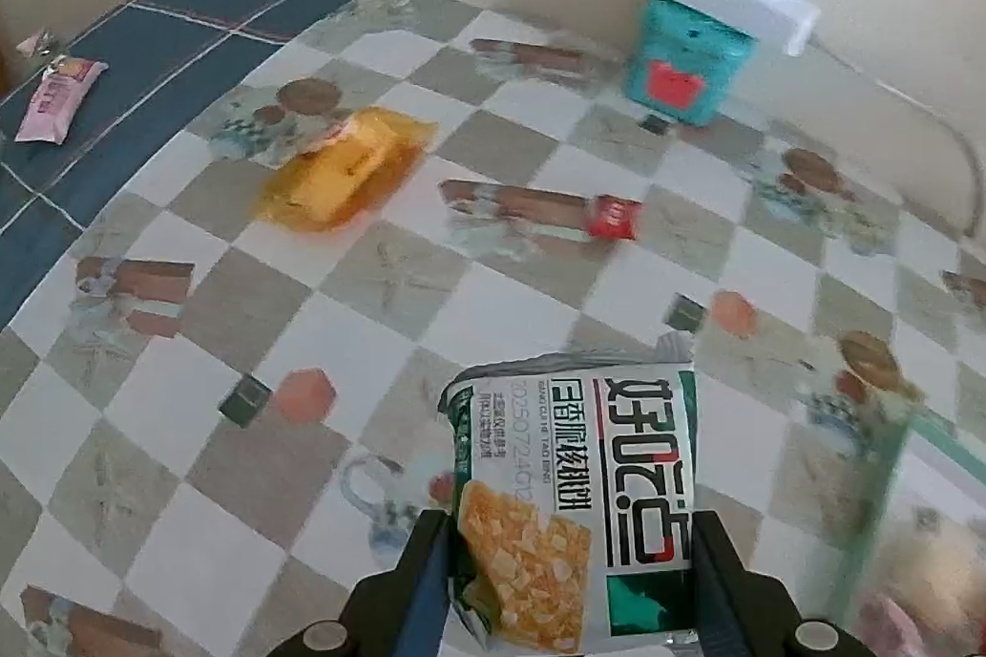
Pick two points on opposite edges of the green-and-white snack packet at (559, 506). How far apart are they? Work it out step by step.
True size ≈ 4.6 cm
Edges: (453, 510), (693, 502)
Apparent size = √((693 − 453)² + (510 − 502)²) = 240 px
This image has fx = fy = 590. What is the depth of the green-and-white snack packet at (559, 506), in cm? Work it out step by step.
Distance from the camera = focal length × true size / apparent size = 590 × 4.6 / 240 = 11.3 cm
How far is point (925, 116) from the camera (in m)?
0.383
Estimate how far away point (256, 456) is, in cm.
24.9
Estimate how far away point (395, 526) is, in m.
0.250
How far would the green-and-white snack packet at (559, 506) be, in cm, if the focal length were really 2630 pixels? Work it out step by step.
Distance from the camera = focal length × true size / apparent size = 2630 × 4.6 / 240 = 50.4 cm
